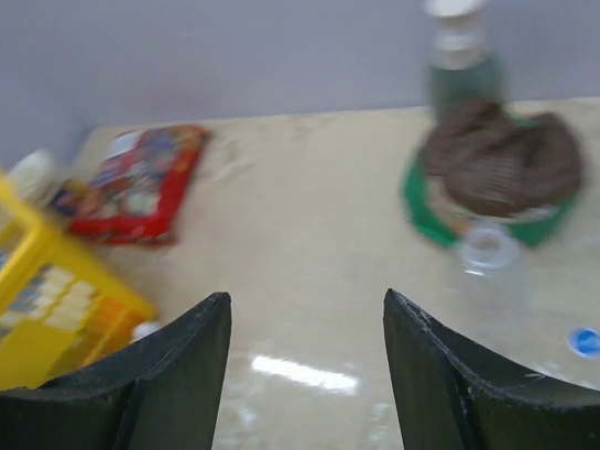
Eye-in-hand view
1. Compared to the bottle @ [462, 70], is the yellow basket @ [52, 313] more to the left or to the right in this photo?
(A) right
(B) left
(B)
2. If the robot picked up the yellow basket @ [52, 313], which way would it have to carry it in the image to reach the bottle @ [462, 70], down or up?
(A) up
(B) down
(A)
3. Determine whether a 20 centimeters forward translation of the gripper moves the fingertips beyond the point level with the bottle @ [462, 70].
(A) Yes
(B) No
(B)
